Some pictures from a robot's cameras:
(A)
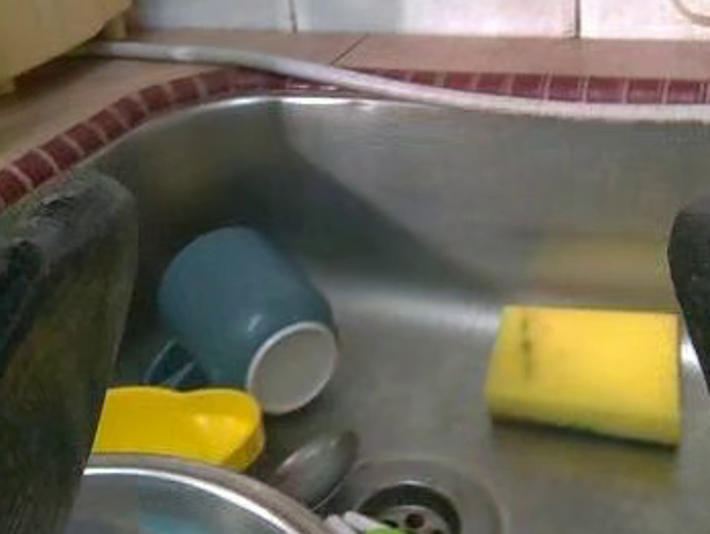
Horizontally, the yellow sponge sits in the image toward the right.
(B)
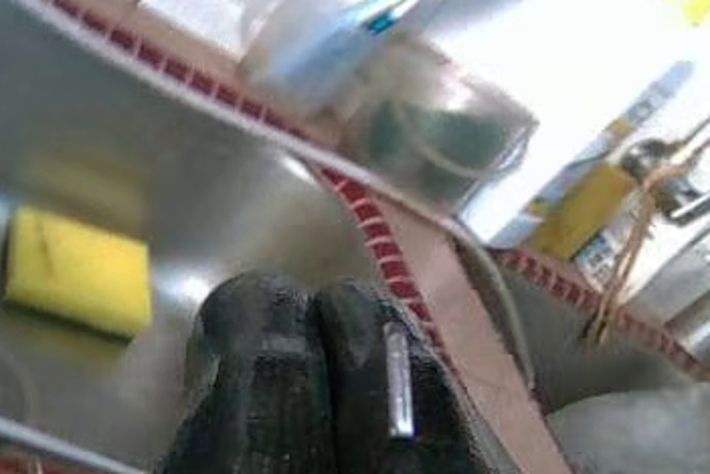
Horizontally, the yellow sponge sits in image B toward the left.
